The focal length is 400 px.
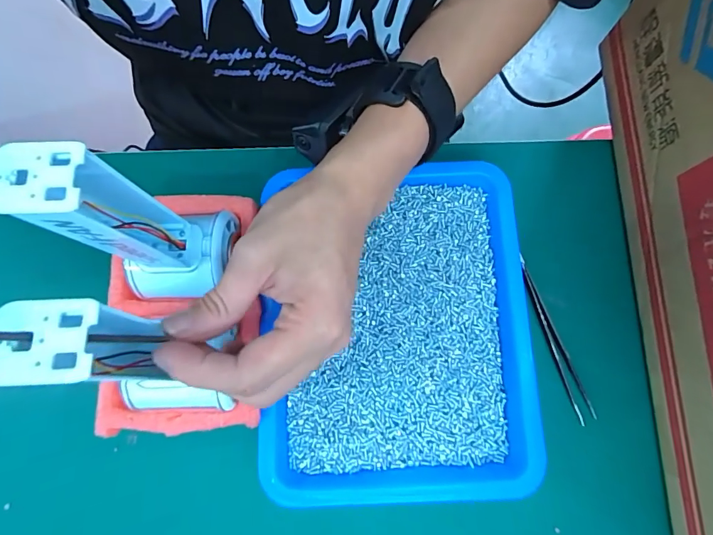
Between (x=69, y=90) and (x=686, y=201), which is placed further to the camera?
(x=69, y=90)

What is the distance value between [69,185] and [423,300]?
208mm

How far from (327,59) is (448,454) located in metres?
0.277

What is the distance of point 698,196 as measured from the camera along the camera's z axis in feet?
0.756

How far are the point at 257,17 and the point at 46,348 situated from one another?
0.227 metres

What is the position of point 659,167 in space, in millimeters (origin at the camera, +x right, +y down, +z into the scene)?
(197, -65, 260)

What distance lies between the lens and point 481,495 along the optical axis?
248 millimetres

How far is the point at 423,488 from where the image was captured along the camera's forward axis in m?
0.252

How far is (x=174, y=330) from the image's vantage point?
6.70 inches

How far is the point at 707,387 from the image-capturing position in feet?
0.741

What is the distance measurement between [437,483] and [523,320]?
4.63 inches

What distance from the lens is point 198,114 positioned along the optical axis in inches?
14.39

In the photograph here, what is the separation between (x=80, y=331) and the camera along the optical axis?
12.5 centimetres

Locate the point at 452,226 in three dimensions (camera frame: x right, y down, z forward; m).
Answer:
(0.069, -0.029, 0.287)

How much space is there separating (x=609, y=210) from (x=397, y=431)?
227 millimetres

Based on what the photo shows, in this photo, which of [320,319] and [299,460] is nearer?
[320,319]

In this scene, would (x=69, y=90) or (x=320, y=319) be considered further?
(x=69, y=90)

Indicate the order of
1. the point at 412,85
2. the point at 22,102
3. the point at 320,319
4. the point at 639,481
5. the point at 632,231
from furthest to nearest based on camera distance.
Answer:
1. the point at 22,102
2. the point at 632,231
3. the point at 639,481
4. the point at 412,85
5. the point at 320,319

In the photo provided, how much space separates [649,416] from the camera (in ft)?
0.885

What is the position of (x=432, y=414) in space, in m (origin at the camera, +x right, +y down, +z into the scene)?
(0.051, 0.098, 0.267)

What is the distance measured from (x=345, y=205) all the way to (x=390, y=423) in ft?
0.510

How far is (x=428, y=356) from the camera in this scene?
27.1 cm

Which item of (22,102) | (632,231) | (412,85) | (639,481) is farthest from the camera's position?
(22,102)
